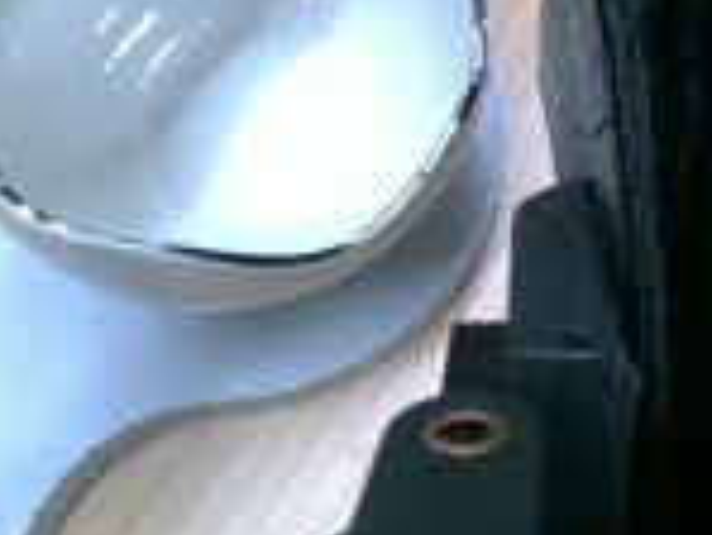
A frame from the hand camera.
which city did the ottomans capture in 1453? the ottomans captured constantinople in 1453.
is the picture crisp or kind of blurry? kind of blurry
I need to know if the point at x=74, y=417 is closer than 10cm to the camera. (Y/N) N
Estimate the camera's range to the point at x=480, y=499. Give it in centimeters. 6.6
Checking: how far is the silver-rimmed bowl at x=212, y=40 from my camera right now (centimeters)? 32.4
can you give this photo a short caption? pale bowl beside a dark gripper
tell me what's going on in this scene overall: a shiny pale bowl with a dark, uneven-looking rim sits on a pale, curvy-edged mat or sheet. underneath is a light wood-look surface, and dark gripper parts fill the right side, one with a brass-coloured ring.
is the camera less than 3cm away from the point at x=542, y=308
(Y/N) N
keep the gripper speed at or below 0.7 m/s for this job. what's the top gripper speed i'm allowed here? 0.7 m/s
